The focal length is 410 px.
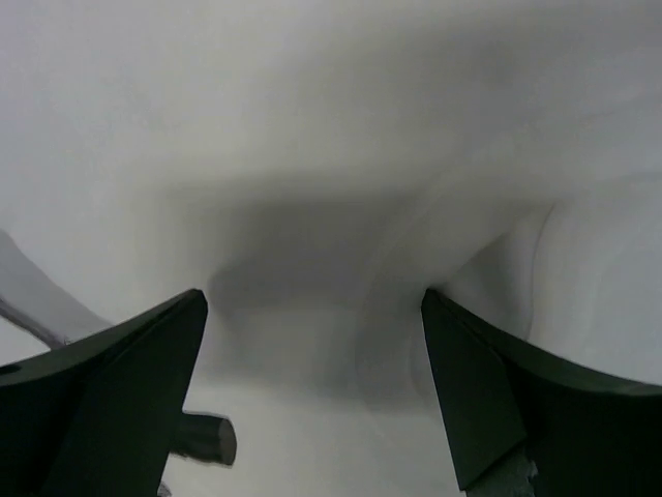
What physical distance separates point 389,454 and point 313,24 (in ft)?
0.59

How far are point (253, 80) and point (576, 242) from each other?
0.380 ft

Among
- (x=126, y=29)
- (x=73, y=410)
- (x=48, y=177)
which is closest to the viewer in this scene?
(x=73, y=410)

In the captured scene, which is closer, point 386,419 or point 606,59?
point 606,59

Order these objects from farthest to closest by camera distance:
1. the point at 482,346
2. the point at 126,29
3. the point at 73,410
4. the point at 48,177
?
1. the point at 48,177
2. the point at 126,29
3. the point at 482,346
4. the point at 73,410

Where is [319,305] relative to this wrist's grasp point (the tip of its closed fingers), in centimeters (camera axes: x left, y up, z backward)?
(-0.2, -0.3, -0.6)

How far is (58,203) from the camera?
0.15m

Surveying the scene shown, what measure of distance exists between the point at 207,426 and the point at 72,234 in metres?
0.11

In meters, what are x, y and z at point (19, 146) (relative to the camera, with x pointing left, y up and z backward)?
(0.107, 0.037, -0.138)

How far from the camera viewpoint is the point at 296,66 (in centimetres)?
11.7

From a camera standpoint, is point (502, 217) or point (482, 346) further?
point (502, 217)

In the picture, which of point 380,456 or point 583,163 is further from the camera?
point 380,456

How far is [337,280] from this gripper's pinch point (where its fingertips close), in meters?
0.01

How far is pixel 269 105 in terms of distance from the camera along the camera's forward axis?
0.404ft

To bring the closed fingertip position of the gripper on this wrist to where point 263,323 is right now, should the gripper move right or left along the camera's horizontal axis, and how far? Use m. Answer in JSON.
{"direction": "left", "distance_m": 0.021}

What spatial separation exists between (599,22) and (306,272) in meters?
0.11

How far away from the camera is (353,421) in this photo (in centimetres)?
18.3

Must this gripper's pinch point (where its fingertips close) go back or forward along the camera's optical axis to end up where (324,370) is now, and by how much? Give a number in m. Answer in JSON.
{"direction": "forward", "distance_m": 0.021}

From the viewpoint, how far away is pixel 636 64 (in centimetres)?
10.8

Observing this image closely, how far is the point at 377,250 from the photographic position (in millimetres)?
142

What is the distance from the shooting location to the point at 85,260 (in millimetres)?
157

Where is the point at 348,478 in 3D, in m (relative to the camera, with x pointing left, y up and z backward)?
(-0.008, -0.112, -0.202)

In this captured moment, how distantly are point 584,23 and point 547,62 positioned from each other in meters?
0.01

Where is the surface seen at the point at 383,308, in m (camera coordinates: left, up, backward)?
(-0.020, -0.020, -0.153)

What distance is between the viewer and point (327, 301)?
0.15 m

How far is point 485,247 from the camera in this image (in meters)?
0.14

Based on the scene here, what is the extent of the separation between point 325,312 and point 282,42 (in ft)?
0.30
